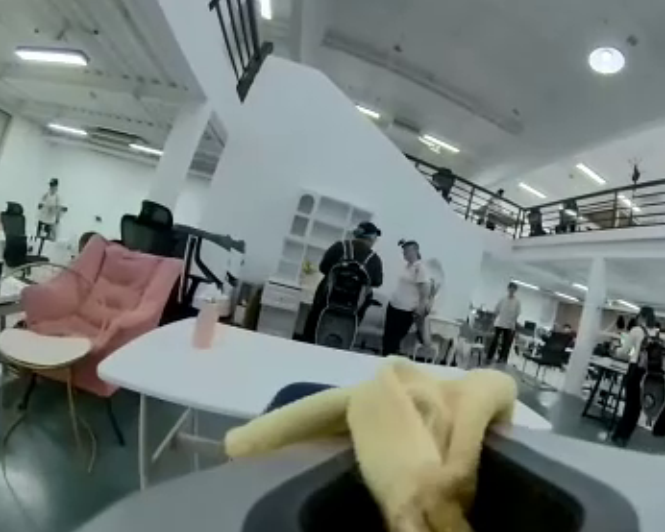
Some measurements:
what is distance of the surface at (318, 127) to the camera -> 149.6 inches.
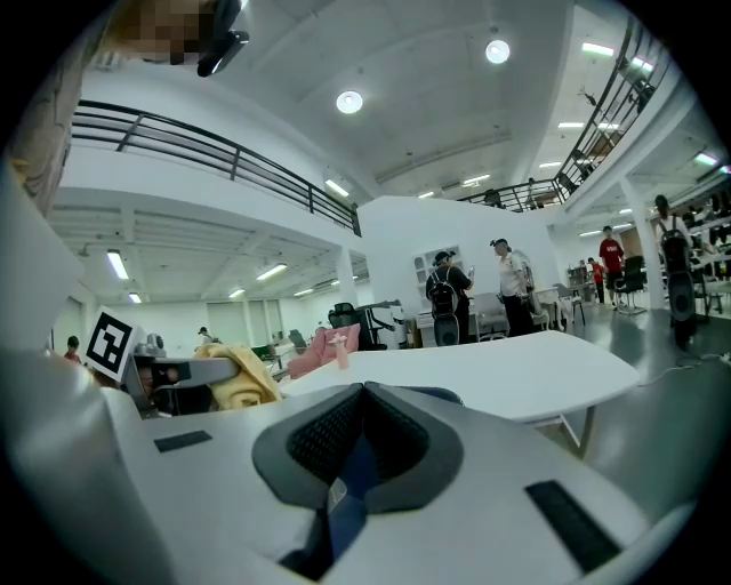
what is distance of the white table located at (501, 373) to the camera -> 17.2 inches.
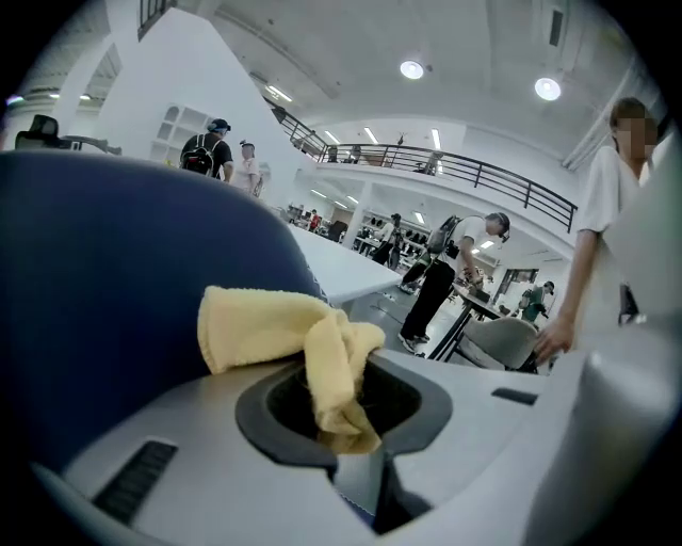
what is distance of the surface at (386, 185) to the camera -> 167.1 inches.
